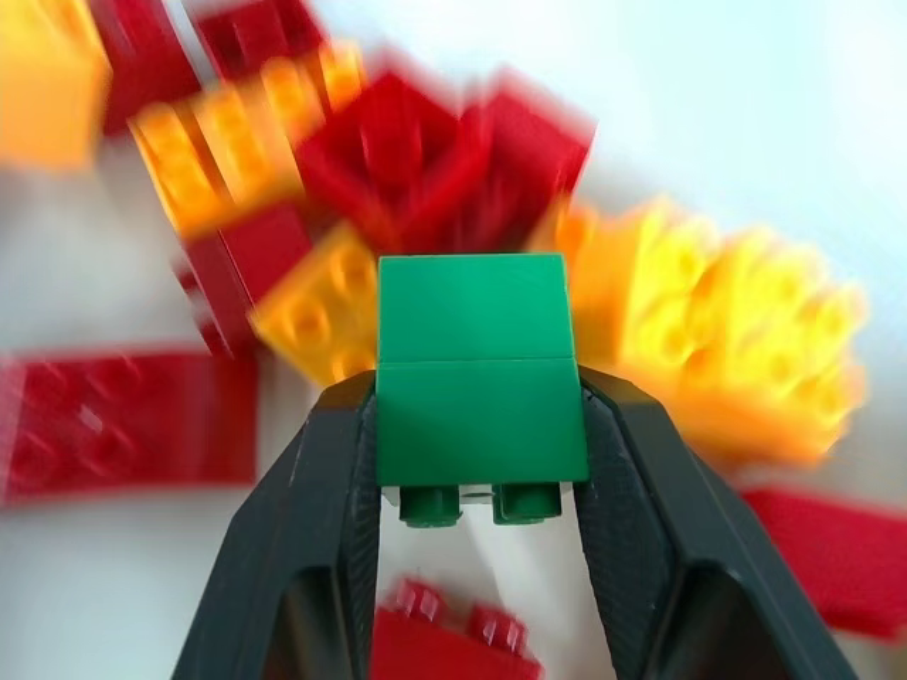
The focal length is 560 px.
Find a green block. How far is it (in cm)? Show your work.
Pixel: (479, 380)
Endpoints: (375, 392), (579, 387)
Span in pixels = √((579 - 375)² + (392 - 387)²) = 204 px
Real span ≈ 3.2 cm
Depth = focal length × real span / span in pixels = 560 × 3.2 / 204 = 8.8 cm
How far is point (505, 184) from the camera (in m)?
0.137
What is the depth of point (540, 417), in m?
0.085
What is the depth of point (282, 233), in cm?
13.1
